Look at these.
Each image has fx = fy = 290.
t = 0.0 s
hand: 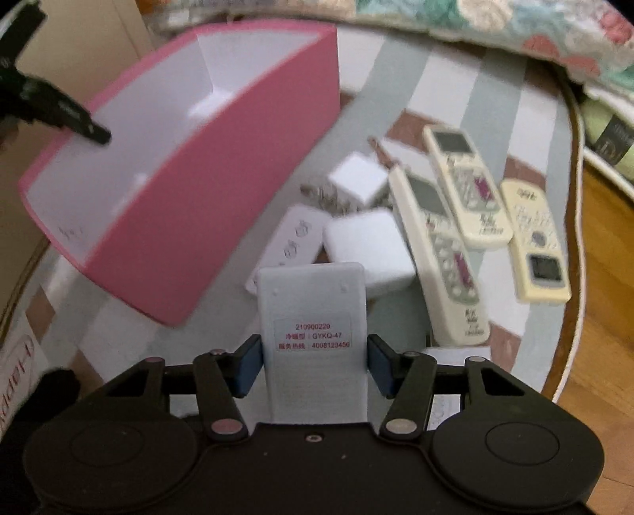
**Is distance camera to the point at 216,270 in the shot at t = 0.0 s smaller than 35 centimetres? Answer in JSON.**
{"answer": true}

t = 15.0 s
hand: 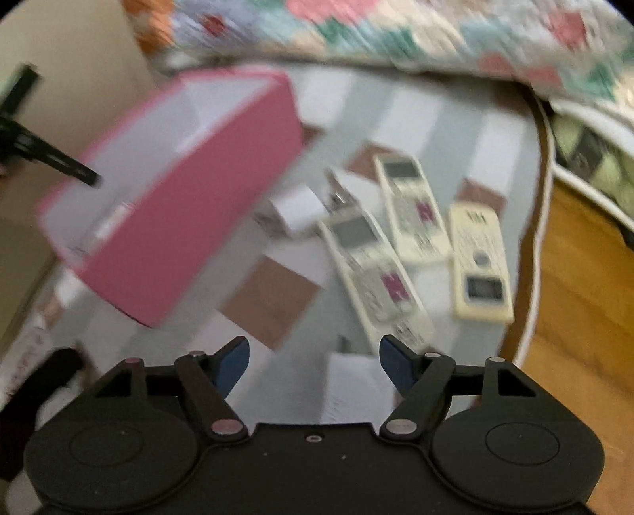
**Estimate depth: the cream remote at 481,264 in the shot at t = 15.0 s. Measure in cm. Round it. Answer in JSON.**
{"answer_cm": 23}

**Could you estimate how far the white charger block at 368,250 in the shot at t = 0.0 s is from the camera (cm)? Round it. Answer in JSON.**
{"answer_cm": 20}

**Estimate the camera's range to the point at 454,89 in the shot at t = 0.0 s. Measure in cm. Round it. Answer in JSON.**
{"answer_cm": 29}

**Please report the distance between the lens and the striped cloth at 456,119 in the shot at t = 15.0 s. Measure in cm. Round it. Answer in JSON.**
{"answer_cm": 32}

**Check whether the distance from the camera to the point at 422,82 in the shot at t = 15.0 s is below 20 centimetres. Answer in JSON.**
{"answer": false}

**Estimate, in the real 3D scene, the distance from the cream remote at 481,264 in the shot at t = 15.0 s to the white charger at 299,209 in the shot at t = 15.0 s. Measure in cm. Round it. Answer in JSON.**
{"answer_cm": 17}

